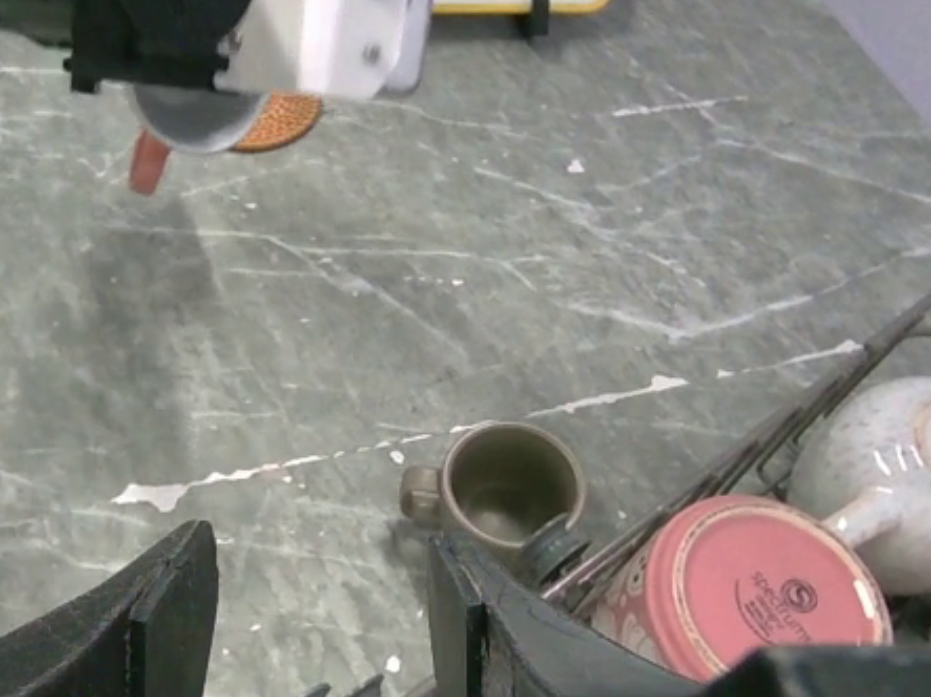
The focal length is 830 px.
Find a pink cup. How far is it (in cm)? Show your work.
Pixel: (742, 576)
Edge pixels: (595, 611), (858, 559)
Apparent span = √((858 − 595)² + (611 − 559)²) = 268 px
Real span ≈ 9.3 cm
Distance from the camera = focal length × real span ÷ apparent span = 830 × 9.3 ÷ 268 = 28.8 cm
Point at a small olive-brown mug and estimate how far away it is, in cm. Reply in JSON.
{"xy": [509, 481], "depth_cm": 41.7}
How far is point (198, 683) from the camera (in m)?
0.135
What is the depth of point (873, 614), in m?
0.276
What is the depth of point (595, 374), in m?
0.476
